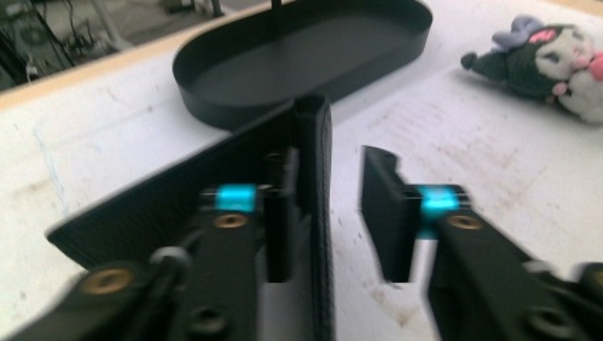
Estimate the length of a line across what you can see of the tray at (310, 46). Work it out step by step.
Actual span ≈ 28.4 cm
Opposite edges: (180, 85), (430, 15)
Apparent span = √((430 − 180)² + (85 − 15)²) = 260 px
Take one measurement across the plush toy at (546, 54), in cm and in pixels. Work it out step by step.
Actual span ≈ 6.4 cm
Opposite edges: (530, 96), (559, 25)
Apparent span = √((559 − 530)² + (96 − 25)²) = 77 px
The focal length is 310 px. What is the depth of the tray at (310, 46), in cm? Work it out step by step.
Depth = focal length × actual span / apparent span = 310 × 28.4 / 260 = 33.9 cm
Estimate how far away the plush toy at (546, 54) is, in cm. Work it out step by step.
Depth = focal length × actual span / apparent span = 310 × 6.4 / 77 = 25.8 cm
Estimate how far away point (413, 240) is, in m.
0.08
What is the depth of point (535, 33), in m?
0.28
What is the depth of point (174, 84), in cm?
31.9
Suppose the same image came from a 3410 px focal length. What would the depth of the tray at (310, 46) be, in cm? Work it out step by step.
Depth = focal length × actual span / apparent span = 3410 × 28.4 / 260 = 372.5 cm
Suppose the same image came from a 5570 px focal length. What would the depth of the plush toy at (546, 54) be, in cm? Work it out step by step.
Depth = focal length × actual span / apparent span = 5570 × 6.4 / 77 = 463.0 cm
